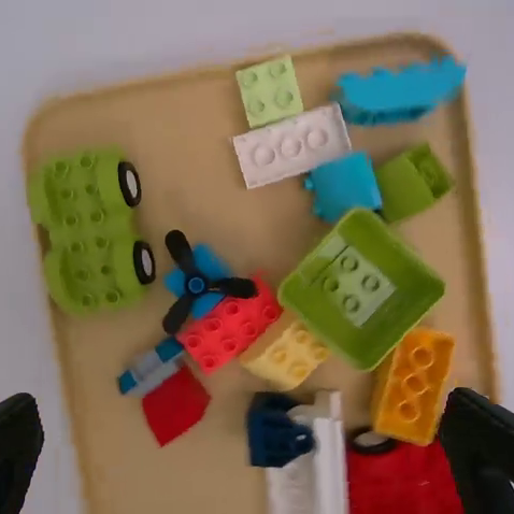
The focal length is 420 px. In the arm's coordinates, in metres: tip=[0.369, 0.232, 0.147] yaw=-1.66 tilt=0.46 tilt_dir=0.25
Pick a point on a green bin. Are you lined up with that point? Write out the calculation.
Green bin: pixel (325, 324)
Where the gripper would land: (284, 314)
Offset right in the picture ≈ 0.023 m
Offset up in the picture ≈ -0.003 m
Picture right, in the arm's axes = (cos(yaw), sin(yaw)) = (cos(-1.66), sin(-1.66)) = (-0.089, -0.996)
Picture up, in the arm's axes = (-sin(yaw), cos(yaw)) = (0.996, -0.089)
Move = offset right * picture right + offset up * picture up = 0.023 * (-0.089, -0.996) + (-0.003) * (0.996, -0.089) = (-0.005, -0.023) m
Goal = tip + move = (0.369, 0.232) + (-0.005, -0.023) = (0.364, 0.209) m
Distance to move = sqrt((-0.005)^2 + (-0.023)^2) = 0.024 m
Lined up (within 0.02 m)? 0.024 >= 0.02, so no
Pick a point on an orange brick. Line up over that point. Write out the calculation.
Orange brick: pixel (413, 384)
Where the gripper would land: (284, 314)
Offset right in the picture ≈ 0.075 m
Offset up in the picture ≈ -0.041 m
Picture right, in the arm's axes = (cos(yaw), sin(yaw)) = (cos(-1.66), sin(-1.66)) = (-0.089, -0.996)
Picture up, in the arm's axes = (-sin(yaw), cos(yaw)) = (0.996, -0.089)
Move = offset right * picture right + offset up * picture up = 0.075 * (-0.089, -0.996) + (-0.041) * (0.996, -0.089) = (-0.048, -0.071) m
Goal = tip + move = (0.369, 0.232) + (-0.048, -0.071) = (0.321, 0.161) m
Distance to move = sqrt((-0.048)^2 + (-0.071)^2) = 0.086 m
Lined up to begin with (within 0.02 m)? 0.086 >= 0.02, so no
